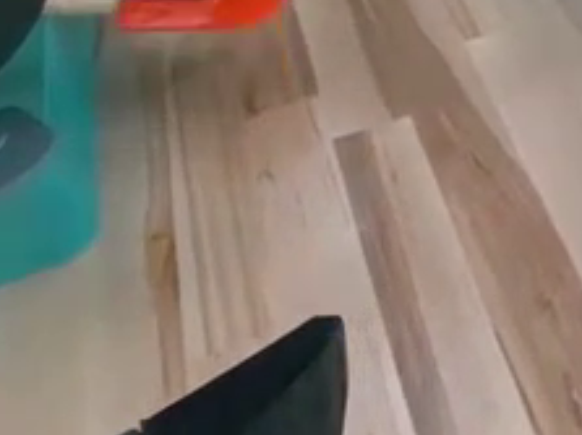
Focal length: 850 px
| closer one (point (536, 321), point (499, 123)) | point (536, 321) |
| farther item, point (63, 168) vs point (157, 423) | point (63, 168) |
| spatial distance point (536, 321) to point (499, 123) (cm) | 12.6 |
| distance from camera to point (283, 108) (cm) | 49.6 |
